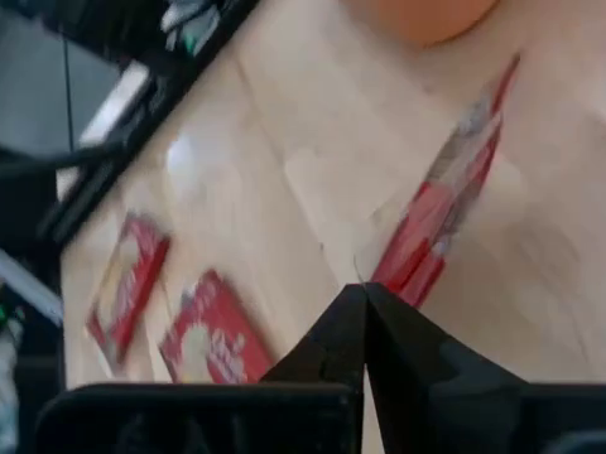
Looking at the spot at (272,209) and the spot at (10,249), the one further back is the spot at (10,249).
Between the spot at (476,406) and the spot at (563,367), the lens is nearest to the spot at (476,406).
For the spot at (524,33) versus the spot at (216,324), closer to the camera is the spot at (524,33).
The distance from the spot at (524,33) to the spot at (10,249) is 66 centimeters.
Looking through the camera, the spot at (563,38) is about 23 centimeters away.
Straight-line distance, the spot at (216,324) to the spot at (476,406): 32 centimeters.
